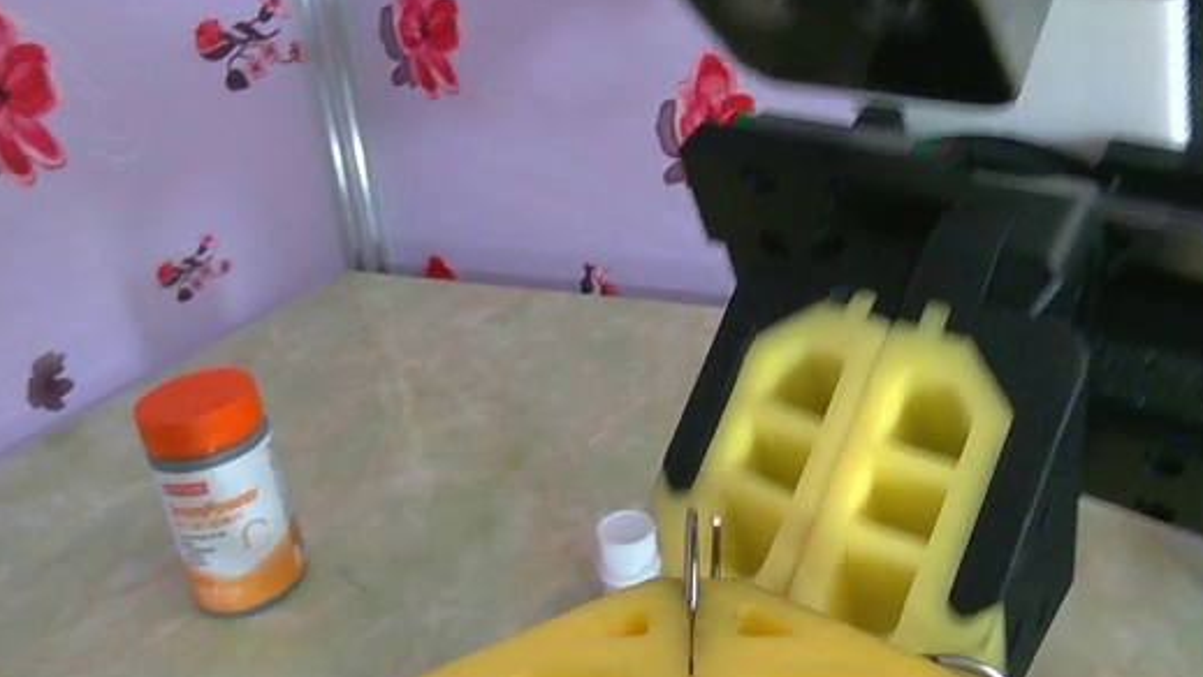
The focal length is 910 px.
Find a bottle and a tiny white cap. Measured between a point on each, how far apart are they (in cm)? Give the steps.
Bottle: pixel (205, 430), depth ≈ 39.6 cm
Tiny white cap: pixel (626, 534), depth ≈ 39.5 cm
Gap in the image plane ≈ 19.0 cm
Depth gap = 39.6 - 39.5 = 0.1 cm
Distance = √(gap in the image plane² + depth gap²) = √(19.0² + 0.1²) = 19.0 cm
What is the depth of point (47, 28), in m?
0.614
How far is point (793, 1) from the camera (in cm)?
10.9
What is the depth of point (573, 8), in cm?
75.1
